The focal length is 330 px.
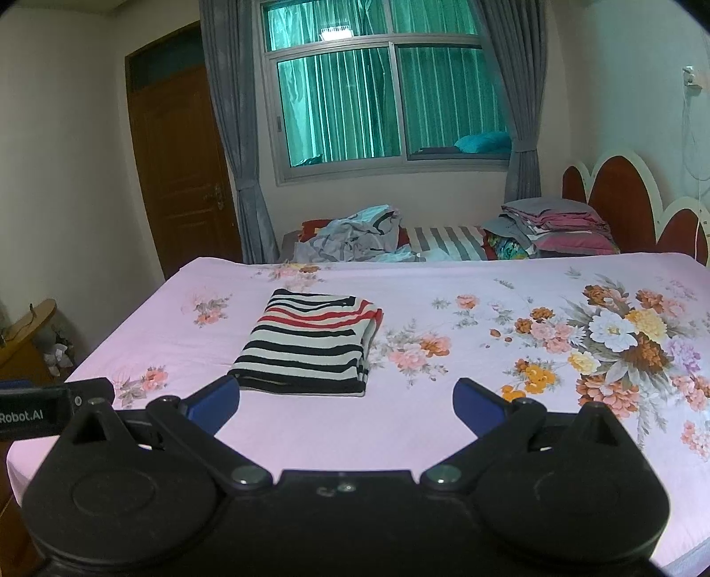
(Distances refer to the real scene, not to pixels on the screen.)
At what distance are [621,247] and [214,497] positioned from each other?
188.8cm

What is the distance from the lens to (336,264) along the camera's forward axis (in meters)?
0.951

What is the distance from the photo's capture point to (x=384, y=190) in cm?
211.9

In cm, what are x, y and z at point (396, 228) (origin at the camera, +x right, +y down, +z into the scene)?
(26.1, -41.7, 182.6)

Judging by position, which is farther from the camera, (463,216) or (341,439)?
(463,216)

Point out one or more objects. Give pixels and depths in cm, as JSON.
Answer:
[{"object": "red headboard", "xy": [621, 200], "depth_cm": 122.3}]

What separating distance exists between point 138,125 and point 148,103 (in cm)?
20.4

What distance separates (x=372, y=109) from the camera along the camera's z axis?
2002mm

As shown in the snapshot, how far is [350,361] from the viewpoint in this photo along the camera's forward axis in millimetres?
532

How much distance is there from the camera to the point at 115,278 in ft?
6.904

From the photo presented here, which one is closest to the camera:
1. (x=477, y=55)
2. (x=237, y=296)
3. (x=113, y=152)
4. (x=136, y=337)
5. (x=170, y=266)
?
(x=136, y=337)

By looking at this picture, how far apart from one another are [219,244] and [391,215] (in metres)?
1.331

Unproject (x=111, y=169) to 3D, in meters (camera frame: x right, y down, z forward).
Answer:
(-1.881, -1.046, 1.944)

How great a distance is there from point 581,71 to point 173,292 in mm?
2528

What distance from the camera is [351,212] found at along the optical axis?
2203 mm

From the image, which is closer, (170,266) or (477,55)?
(477,55)

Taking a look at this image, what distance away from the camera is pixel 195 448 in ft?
0.201

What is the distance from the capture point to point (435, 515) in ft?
0.152
